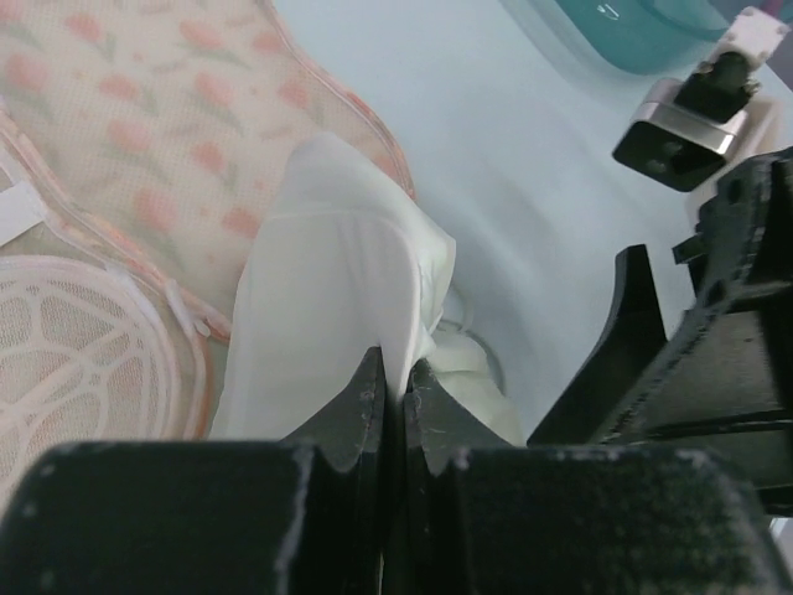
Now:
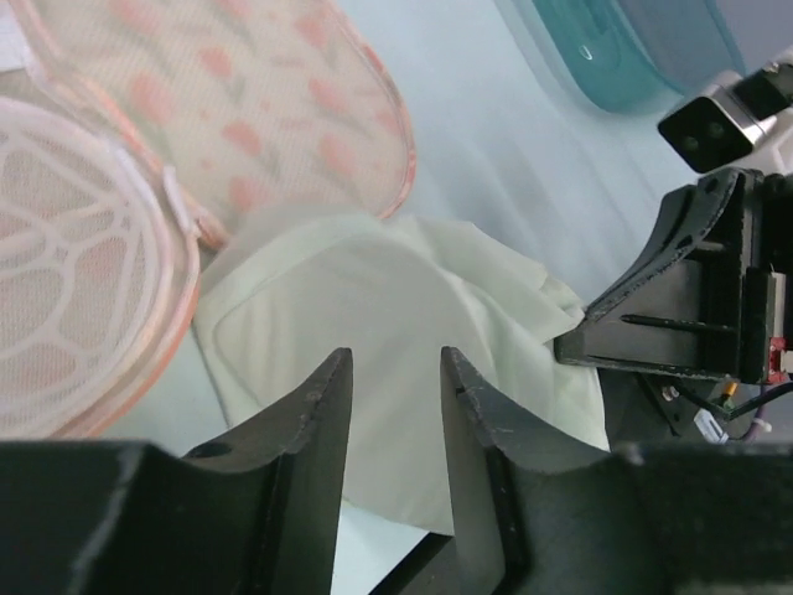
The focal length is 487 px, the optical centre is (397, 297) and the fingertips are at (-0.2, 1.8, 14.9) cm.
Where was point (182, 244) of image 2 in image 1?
[190, 350]
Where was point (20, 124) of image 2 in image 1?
[44, 275]
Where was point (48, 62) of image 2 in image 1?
[60, 210]
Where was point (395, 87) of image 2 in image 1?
[385, 127]
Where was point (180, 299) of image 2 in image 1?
[191, 405]
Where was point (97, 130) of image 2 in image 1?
[105, 263]
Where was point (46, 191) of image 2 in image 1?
[76, 325]
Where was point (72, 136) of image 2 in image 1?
[86, 276]
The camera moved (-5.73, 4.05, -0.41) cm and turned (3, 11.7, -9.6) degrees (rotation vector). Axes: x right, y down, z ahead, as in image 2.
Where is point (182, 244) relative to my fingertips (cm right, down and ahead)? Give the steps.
In image 1: (190, 350)
Lens distortion: small
Corrected for the turn = (190, 350) rotated by (-3, -11.7, 9.6) degrees = (49, 335)
Shift in x = 49 - 182 = -133 px
Pixels from centre = 49 - 397 = -348 px
Depth = (focal length * move right - pixels from centre * move ahead) / shift = (487 * (-5.73) - (-348) * (-0.41)) / (-133) = (-2790.51 - 142.68) / (-133) = -2933.19 / (-133) = 22.1 cm
Right of the camera = (x - centre x) * depth / focal length = (182 - 397) * 22.1 / 487 = -9.8 cm
Down from the camera = (y - centre y) * depth / focal length = (244 - 297) * 22.1 / 487 = -2.4 cm
From the fingertips = (right, down, depth) - fingertips = (-9.8, -2.4, 22.1) - (-0.2, 1.8, 14.9) = (-9.6, -4.2, 7.2) cm
If I closed now, would that point be between the fingertips? no
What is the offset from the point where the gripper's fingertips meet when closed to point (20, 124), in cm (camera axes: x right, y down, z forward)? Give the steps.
In image 1: (44, 275)
Lens distortion: small
Corrected for the turn = (44, 275) rotated by (-3, -11.7, 9.6) degrees = (-125, 219)
Shift in x = -125 - 20 = -145 px
Pixels from centre = -125 - 397 = -522 px
Depth = (focal length * move right - pixels from centre * move ahead) / shift = (487 * (-5.73) - (-522) * (-0.41)) / (-145) = (-2790.51 - 214.02) / (-145) = -3004.53 / (-145) = 20.7 cm
Right of the camera ~ -16.2 cm
Down from the camera ~ -7.4 cm
From the fingertips = (right, down, depth) - fingertips = (-16.2, -7.4, 20.7) - (-0.2, 1.8, 14.9) = (-16.0, -9.2, 5.8) cm
If I closed now, would that point be between the fingertips? no
